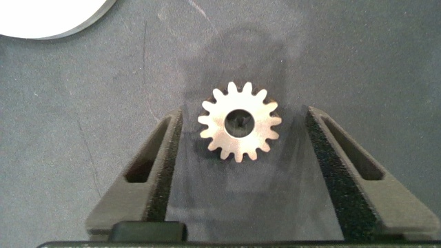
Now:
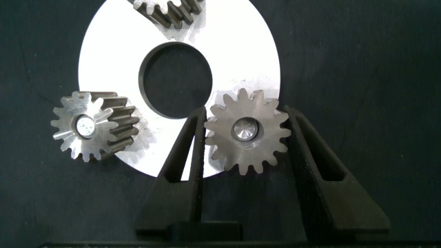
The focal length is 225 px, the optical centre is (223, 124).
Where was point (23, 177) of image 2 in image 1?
out of view
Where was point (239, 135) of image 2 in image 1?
moved
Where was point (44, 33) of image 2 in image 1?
out of view
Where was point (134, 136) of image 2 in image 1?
out of view
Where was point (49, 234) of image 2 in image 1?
out of view
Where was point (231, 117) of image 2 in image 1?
moved
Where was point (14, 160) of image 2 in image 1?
out of view
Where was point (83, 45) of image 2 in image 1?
out of view
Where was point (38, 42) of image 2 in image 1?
out of view
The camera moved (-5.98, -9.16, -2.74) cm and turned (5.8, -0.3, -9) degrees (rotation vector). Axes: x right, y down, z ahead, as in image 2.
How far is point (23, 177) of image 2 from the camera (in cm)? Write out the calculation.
In image 1: out of view, so can't triangulate
Depth by eye: about 18.1 cm
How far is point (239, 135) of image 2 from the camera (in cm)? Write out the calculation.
In image 1: it moved, so can't triangulate
Depth by eye: about 11.2 cm
